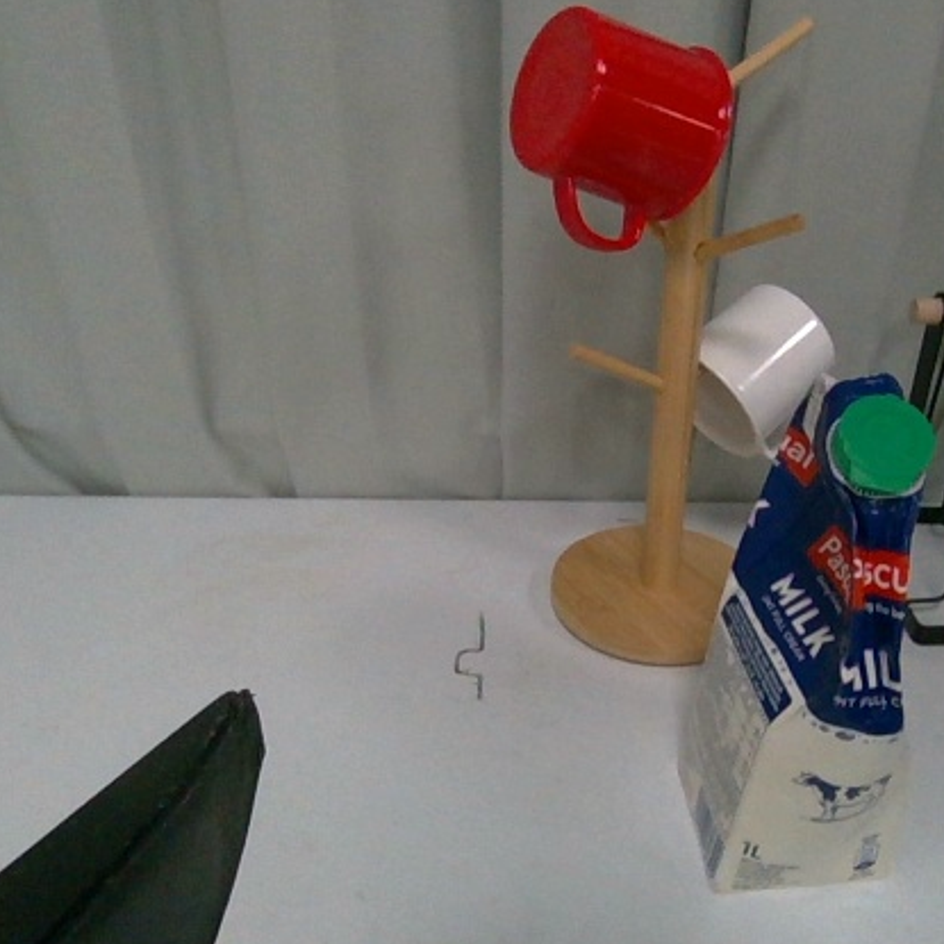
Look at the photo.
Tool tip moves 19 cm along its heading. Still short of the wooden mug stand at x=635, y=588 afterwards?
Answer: yes
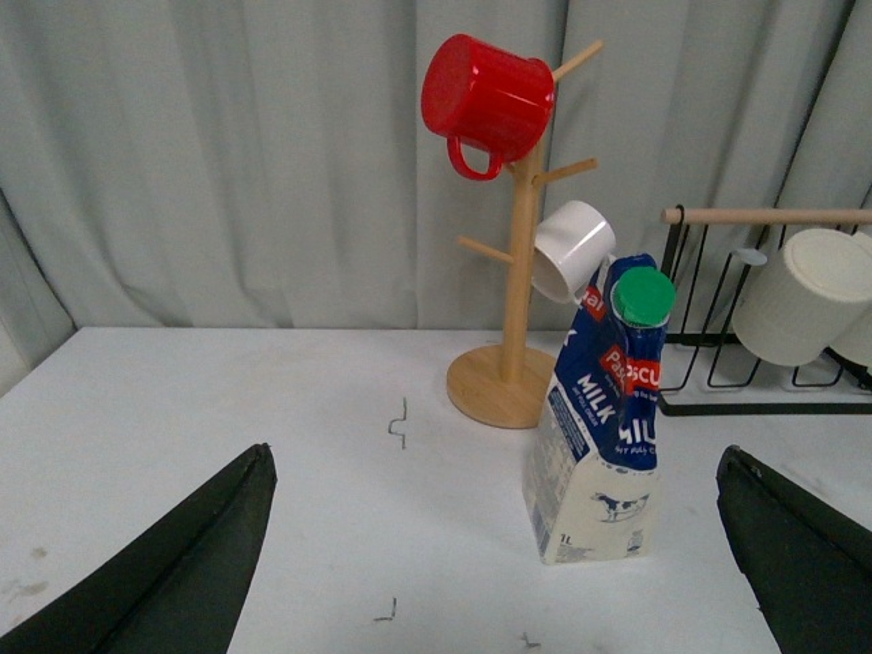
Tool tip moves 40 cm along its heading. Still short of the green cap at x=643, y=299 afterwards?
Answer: no
